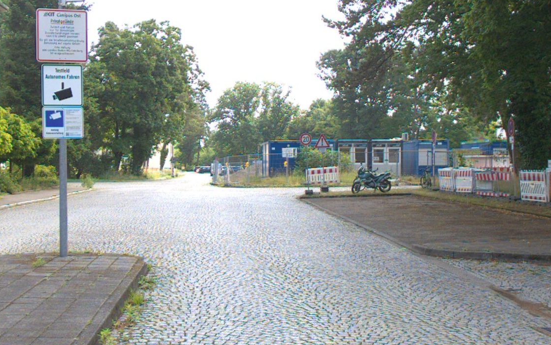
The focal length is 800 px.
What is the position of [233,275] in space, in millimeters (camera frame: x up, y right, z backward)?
(-1407, -605, -11499)

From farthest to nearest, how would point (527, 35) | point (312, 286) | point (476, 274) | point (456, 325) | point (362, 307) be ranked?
point (527, 35)
point (476, 274)
point (312, 286)
point (362, 307)
point (456, 325)

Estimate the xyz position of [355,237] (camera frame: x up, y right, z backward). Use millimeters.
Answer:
(-1422, 1829, -18422)

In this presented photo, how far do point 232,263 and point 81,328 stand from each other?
240 inches

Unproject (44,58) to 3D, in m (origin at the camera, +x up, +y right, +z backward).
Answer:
(1.59, -3.39, -11.50)

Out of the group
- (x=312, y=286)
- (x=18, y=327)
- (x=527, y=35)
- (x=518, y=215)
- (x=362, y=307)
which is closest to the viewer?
(x=18, y=327)

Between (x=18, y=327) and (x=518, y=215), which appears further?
(x=518, y=215)

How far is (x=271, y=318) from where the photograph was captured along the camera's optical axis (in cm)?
833

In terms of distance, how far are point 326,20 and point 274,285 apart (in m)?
35.8

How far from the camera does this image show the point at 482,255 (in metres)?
14.8

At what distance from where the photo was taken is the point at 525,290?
37.8ft

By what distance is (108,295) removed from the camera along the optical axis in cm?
833

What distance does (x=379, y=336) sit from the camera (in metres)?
7.57

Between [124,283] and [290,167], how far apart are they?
48.8 meters

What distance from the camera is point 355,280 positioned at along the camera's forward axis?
11574mm

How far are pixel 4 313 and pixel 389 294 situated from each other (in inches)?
196

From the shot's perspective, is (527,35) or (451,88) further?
(451,88)

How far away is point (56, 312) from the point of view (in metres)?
7.47

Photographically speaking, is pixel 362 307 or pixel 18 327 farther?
pixel 362 307

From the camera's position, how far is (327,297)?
9879 mm

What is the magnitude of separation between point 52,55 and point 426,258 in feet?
25.4

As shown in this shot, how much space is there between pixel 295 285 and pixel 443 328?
10.0 ft

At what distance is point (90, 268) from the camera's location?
10416 millimetres
